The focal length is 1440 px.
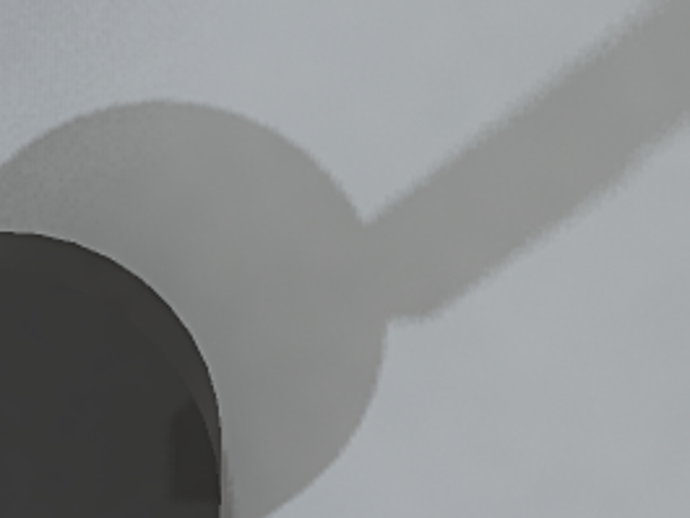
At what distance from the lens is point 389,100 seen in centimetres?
19.7

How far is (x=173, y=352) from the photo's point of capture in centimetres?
18.1

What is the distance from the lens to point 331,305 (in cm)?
20.2

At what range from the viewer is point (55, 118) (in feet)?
0.64

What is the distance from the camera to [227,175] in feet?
0.65
